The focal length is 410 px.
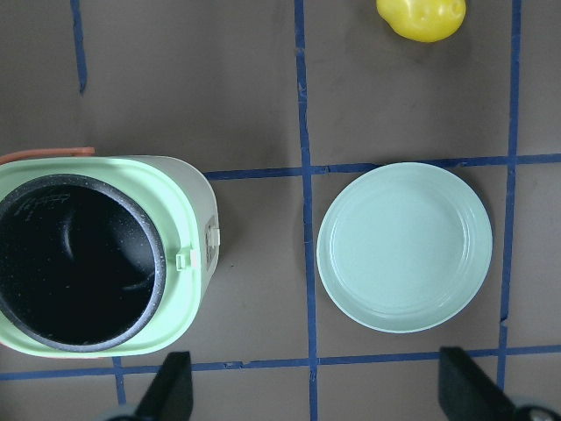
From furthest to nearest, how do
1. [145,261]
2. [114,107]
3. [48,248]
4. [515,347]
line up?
[515,347], [114,107], [145,261], [48,248]

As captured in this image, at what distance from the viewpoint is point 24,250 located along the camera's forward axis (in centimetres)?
33.5

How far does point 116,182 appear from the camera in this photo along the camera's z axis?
29.1cm

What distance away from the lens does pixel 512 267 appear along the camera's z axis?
19.39 inches

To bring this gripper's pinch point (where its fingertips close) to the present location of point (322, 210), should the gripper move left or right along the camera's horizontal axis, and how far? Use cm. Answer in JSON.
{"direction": "right", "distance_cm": 3.2}

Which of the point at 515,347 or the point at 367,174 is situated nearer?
the point at 367,174

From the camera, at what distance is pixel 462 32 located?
44.6 centimetres

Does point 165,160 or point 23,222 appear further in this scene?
point 165,160

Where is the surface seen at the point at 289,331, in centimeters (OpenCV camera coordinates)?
(0.5, 15.5, 50.6)

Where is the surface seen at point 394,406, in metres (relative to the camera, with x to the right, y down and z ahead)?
(0.140, 0.257, 0.523)

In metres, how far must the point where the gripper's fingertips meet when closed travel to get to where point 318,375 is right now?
0.39

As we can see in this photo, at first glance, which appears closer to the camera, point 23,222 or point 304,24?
point 23,222

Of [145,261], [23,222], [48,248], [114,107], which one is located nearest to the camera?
[23,222]

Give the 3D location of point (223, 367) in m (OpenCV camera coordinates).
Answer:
(-0.078, 0.202, 0.513)

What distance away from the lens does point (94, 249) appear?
1.406 feet

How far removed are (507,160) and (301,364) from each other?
34.9cm

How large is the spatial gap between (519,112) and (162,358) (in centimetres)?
52.0

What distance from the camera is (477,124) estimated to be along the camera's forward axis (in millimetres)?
464

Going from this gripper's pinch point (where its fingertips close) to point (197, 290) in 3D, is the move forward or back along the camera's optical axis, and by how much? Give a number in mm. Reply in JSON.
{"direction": "forward", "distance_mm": 158}

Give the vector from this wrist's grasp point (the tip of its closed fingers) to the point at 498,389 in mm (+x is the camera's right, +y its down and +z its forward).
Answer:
(51, -8, -43)

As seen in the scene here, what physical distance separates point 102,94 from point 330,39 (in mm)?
263

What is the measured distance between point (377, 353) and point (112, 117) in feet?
1.40

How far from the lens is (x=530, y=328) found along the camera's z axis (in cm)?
50.6

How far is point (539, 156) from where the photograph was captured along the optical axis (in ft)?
1.54

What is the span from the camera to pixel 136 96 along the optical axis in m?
0.46

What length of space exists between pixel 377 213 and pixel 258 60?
22.0cm

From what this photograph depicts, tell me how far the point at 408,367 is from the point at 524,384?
15.5 cm
